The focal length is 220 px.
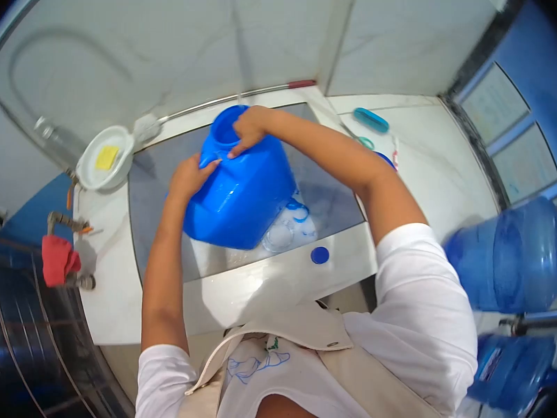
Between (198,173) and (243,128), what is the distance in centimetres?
12.6

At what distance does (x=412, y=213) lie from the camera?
210mm

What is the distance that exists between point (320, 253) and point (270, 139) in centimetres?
27.1

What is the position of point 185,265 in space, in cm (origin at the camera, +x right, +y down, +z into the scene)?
(-39.8, 24.3, 83.4)

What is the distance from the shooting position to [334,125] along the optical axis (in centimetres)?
58.8

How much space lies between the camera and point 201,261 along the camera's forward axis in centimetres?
83.2

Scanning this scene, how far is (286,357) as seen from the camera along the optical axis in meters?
0.219

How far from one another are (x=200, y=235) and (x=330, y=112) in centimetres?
50.9

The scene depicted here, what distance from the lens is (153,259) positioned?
30.3 cm

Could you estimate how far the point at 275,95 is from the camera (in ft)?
1.979

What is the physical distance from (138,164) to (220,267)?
0.518m

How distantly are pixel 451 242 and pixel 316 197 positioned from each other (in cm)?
58.4

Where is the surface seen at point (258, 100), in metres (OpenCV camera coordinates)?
(-0.060, -0.330, 0.595)

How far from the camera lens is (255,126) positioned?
38.1cm

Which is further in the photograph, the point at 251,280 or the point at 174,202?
the point at 251,280

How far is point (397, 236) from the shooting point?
0.191 m

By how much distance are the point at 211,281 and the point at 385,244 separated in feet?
1.256

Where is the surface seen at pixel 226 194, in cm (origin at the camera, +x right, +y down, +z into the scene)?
(-11.4, -3.1, 46.2)

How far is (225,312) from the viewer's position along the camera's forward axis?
0.424 m
